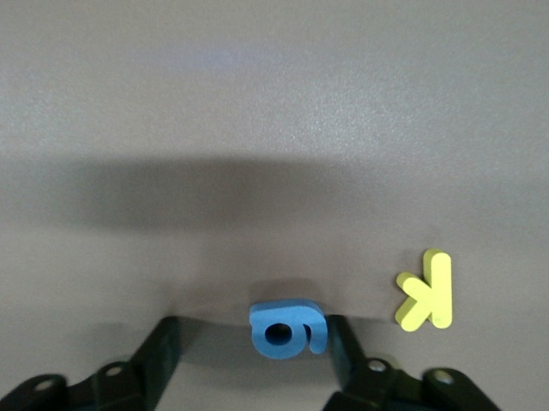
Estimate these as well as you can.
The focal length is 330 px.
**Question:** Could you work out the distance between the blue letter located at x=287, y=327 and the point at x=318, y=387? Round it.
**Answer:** 3 centimetres

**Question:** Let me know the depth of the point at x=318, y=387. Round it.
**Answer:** 15 centimetres

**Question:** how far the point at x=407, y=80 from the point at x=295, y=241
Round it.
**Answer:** 8 centimetres

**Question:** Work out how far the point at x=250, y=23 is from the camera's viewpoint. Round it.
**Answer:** 13 centimetres

